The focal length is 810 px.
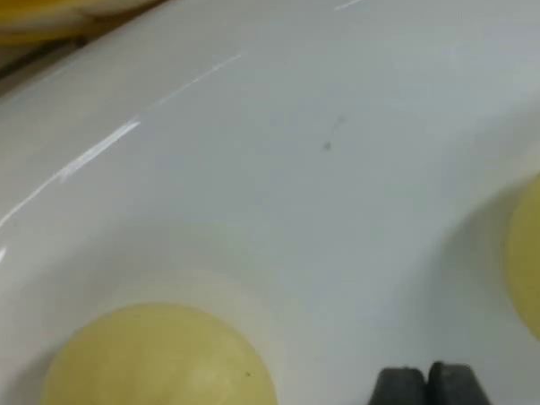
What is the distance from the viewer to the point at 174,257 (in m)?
0.212

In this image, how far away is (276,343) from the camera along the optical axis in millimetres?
214

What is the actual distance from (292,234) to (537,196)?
0.208 feet

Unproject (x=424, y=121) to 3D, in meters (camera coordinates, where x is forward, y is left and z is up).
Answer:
(0.207, -0.040, 0.021)

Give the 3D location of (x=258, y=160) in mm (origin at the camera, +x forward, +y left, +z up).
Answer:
(208, 3, 11)

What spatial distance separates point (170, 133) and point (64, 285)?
47 mm

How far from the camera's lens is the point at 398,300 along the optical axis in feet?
0.698

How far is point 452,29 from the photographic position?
0.667 ft

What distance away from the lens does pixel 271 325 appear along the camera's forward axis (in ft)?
0.702

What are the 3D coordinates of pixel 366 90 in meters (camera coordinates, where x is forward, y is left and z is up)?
(0.205, -0.025, 0.029)

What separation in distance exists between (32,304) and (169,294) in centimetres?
3.3

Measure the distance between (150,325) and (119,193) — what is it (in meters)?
0.037

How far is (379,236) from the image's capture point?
210 millimetres

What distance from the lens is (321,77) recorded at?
0.205m

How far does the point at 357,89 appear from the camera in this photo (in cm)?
20.6

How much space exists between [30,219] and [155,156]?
34 mm

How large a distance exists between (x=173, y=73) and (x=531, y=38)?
0.091 metres

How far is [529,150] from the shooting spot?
0.207 m
